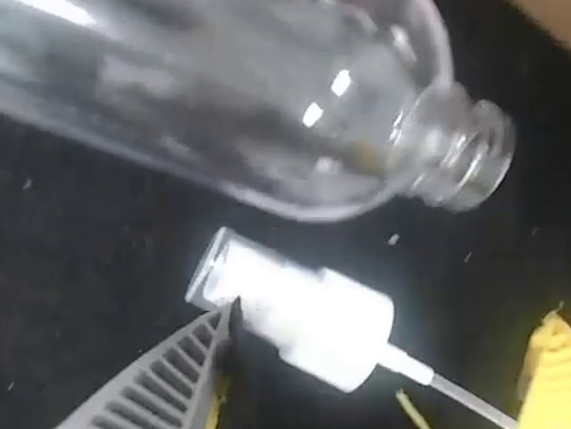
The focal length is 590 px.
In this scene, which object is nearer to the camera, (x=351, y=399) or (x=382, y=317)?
(x=382, y=317)

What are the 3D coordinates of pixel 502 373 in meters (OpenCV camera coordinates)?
(0.060, 0.044, 0.160)

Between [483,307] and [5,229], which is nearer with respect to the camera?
[5,229]

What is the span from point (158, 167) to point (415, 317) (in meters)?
0.07

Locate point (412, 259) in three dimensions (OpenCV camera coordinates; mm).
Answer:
(31, 11, 144)

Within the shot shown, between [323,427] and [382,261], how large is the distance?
51mm

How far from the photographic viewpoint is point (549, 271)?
0.15 m

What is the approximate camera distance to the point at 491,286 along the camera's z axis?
0.491 ft

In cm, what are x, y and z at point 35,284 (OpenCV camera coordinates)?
(-5.6, 1.6, 13.4)

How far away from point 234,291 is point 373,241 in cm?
3.6

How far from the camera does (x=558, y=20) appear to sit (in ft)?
0.39

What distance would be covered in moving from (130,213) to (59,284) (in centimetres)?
2.3

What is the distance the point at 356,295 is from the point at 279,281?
0.02m

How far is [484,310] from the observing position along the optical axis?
0.15 metres

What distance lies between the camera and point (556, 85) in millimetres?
133

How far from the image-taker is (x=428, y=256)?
0.14m

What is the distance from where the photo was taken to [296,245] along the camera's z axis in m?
0.14

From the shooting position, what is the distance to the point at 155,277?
0.450 feet

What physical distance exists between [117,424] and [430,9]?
98mm

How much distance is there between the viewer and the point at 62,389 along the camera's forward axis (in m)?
0.14

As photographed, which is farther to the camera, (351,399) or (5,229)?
(351,399)
